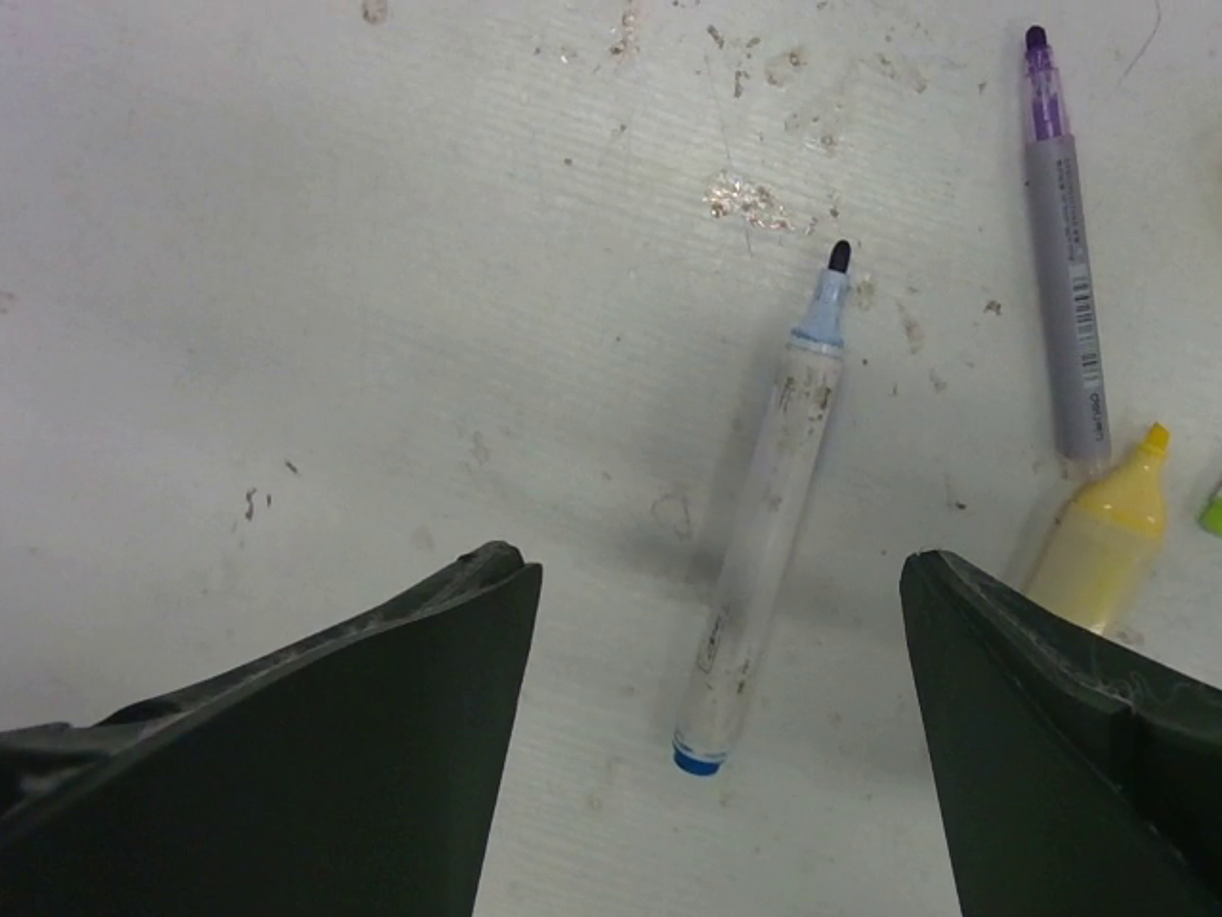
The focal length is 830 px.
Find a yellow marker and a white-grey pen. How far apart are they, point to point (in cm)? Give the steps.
Yellow marker: pixel (1106, 535), depth ≈ 19.9 cm
White-grey pen: pixel (1051, 144), depth ≈ 18.7 cm
Difference in the image plane ≈ 9.2 cm
Depth difference = 19.9 - 18.7 = 1.2 cm
Total distance = √(difference in the image plane² + depth difference²) = √(9.2² + 1.2²) = 9.3 cm
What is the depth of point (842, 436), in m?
0.211
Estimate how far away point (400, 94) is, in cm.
20.2
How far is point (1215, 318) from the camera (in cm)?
20.1
